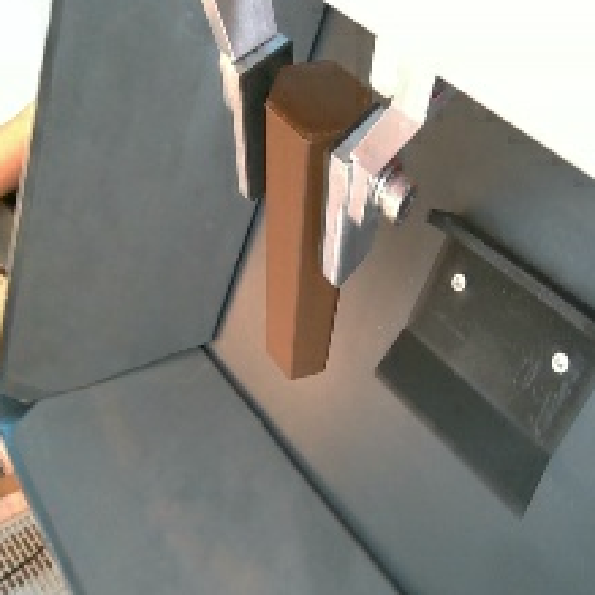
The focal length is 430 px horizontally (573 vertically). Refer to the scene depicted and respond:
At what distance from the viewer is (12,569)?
107.5cm

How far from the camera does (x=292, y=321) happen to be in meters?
0.164

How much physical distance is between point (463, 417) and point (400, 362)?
0.172 feet

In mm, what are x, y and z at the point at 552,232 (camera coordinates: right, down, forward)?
(173, -33, 290)

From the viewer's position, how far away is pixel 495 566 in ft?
1.062

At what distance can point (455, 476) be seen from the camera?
33.6 cm

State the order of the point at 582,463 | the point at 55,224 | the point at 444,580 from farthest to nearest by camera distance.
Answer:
1. the point at 55,224
2. the point at 444,580
3. the point at 582,463

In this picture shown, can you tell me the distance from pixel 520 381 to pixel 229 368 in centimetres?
27.8

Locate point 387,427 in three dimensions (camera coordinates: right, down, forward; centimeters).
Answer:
(7.6, 8.4, 36.4)

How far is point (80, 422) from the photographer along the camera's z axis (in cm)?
45.0

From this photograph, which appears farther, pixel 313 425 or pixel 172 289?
pixel 172 289

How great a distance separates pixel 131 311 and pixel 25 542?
108.3 cm

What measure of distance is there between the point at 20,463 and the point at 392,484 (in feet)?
1.248

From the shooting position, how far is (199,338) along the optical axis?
45.9cm

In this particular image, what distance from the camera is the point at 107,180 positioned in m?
0.389

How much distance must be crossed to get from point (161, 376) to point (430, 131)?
0.327m

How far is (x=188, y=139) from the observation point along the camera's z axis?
1.265 feet

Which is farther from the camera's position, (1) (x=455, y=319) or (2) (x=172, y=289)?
(2) (x=172, y=289)

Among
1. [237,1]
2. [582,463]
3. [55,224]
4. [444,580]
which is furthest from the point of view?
[55,224]

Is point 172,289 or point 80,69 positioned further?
point 172,289

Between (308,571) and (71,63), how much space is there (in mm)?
387

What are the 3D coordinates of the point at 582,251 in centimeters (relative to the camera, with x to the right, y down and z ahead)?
(18.7, -2.3, 28.2)

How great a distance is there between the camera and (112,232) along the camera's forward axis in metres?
0.407
